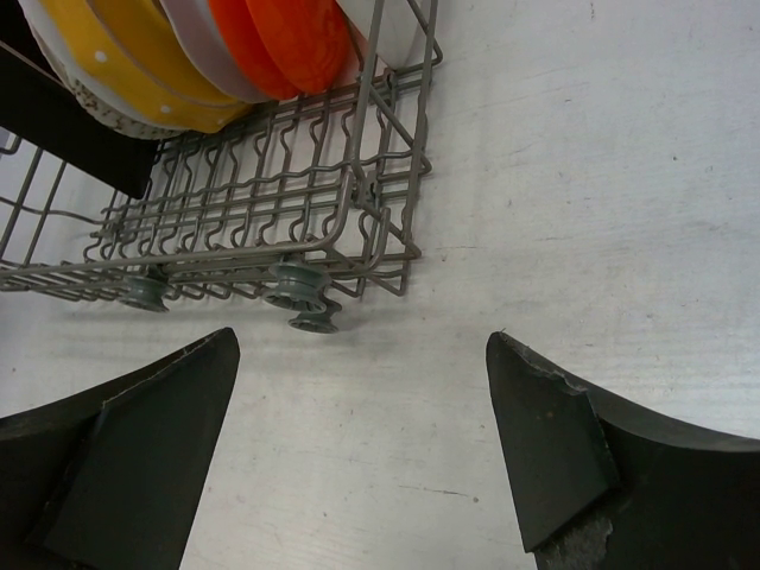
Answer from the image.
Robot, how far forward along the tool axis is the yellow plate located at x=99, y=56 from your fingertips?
21.1 centimetres.
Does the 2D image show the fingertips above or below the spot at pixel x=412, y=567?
Above.
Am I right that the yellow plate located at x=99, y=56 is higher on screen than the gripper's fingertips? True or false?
True.
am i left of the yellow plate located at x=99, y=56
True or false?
False.
